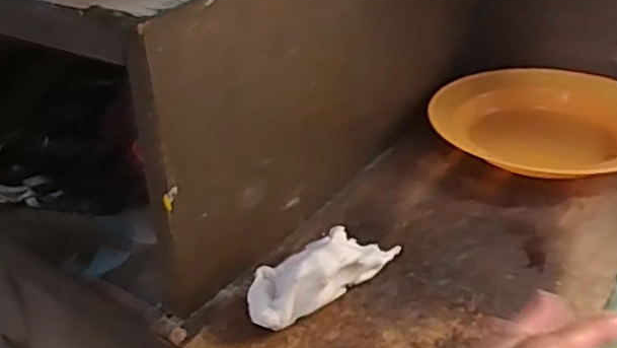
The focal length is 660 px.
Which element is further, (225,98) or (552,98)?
(552,98)

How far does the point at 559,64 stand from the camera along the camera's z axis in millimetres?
768

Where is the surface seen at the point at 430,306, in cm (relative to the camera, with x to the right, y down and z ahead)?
(8.8, 9.7, 52.1)

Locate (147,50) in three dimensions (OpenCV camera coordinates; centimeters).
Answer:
(-9.9, -7.6, 39.0)

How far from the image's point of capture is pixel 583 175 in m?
0.657

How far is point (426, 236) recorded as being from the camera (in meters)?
0.585

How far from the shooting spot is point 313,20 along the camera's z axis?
53.3cm

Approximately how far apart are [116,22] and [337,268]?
23.8 cm

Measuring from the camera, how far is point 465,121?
71.3 centimetres

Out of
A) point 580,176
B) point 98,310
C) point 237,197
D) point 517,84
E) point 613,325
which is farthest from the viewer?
point 517,84

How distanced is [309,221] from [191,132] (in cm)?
19.5

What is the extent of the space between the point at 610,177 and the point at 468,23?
0.216m

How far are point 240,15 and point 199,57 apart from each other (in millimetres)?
48

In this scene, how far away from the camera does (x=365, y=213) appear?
61.6 centimetres

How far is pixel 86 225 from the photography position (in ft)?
1.961

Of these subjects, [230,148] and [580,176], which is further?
[580,176]

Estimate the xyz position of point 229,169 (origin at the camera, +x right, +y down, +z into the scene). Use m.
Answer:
(-0.061, -0.003, 0.496)

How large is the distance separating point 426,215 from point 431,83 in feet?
0.586

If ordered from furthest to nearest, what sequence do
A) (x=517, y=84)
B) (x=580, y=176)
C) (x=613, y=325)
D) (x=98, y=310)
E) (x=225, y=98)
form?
1. (x=517, y=84)
2. (x=580, y=176)
3. (x=98, y=310)
4. (x=225, y=98)
5. (x=613, y=325)

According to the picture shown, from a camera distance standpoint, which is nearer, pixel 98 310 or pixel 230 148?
pixel 230 148

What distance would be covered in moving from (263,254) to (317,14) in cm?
20.7

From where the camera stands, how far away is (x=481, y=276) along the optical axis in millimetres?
549

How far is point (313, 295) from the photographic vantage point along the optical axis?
494 millimetres
